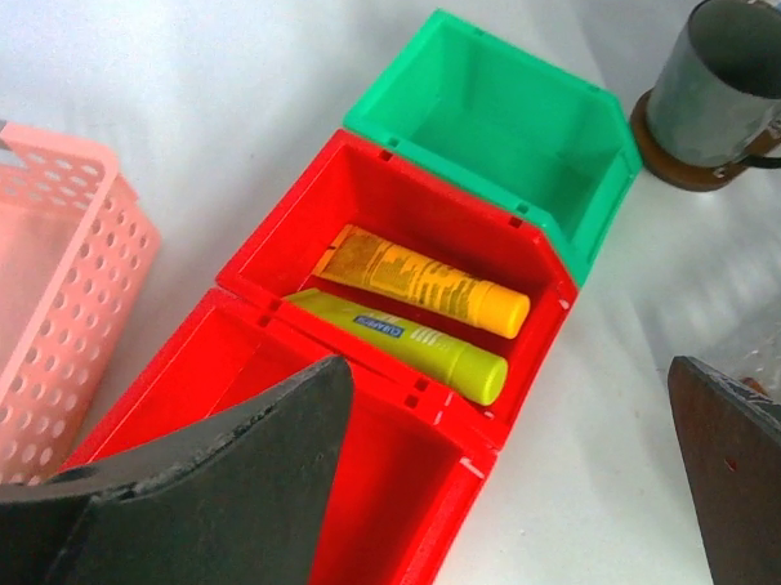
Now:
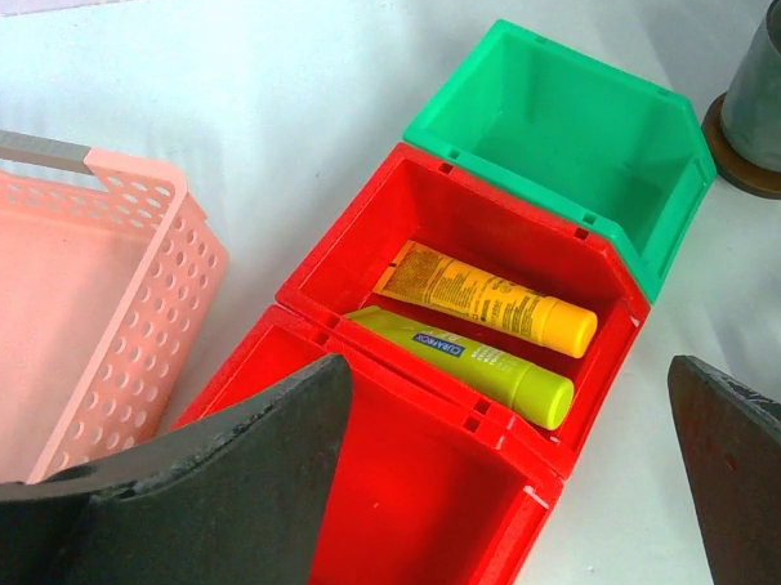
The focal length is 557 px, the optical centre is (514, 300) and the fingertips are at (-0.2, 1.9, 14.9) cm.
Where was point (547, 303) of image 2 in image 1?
[482, 287]
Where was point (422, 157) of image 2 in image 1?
[361, 144]
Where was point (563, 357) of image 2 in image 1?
[497, 337]
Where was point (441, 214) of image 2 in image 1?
[380, 199]
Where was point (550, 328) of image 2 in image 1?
[485, 310]
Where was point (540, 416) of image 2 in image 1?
[476, 393]
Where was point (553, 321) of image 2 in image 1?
[488, 304]
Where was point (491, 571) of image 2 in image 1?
[428, 539]
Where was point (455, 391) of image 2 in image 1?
[395, 370]
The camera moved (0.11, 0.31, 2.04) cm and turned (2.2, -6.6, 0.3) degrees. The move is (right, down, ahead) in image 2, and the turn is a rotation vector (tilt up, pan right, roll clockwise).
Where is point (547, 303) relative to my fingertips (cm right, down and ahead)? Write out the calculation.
Same point in image 1: (482, 287)
Lens distortion: small
Without the rotation = (482, 287) rotated by (-2.2, 6.6, -0.3) degrees = (546, 308)
Shift in y = 308 − 303 = 5 px, too small to triangulate
Depth ≈ 32.2 cm
Right of the camera = (x − centre x) × depth / focal length = (547 − 514) × 32.2 / 557 = 1.9 cm
Down from the camera = (y − centre y) × depth / focal length = (303 − 300) × 32.2 / 557 = 0.2 cm
Offset = (right, down, depth) − fingertips = (1.9, 0.2, 32.2) − (-0.2, 1.9, 14.9) = (2.1, -1.7, 17.3) cm
Would closing now pinch that exact spot? no
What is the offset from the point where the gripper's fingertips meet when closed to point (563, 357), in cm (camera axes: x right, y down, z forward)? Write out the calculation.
Same point in image 1: (497, 337)
Lens distortion: small
Without the rotation = (497, 337) rotated by (-2.2, 6.6, -0.3) degrees = (562, 359)
Shift in y = 359 − 357 = 2 px, too small to triangulate
Depth ≈ 34.2 cm
Right of the camera = (x − centre x) × depth / focal length = (563 − 514) × 34.2 / 557 = 3.0 cm
Down from the camera = (y − centre y) × depth / focal length = (357 − 300) × 34.2 / 557 = 3.5 cm
Offset = (right, down, depth) − fingertips = (3.0, 3.5, 34.2) − (-0.2, 1.9, 14.9) = (3.2, 1.6, 19.3) cm
Would closing now pinch that exact spot? no
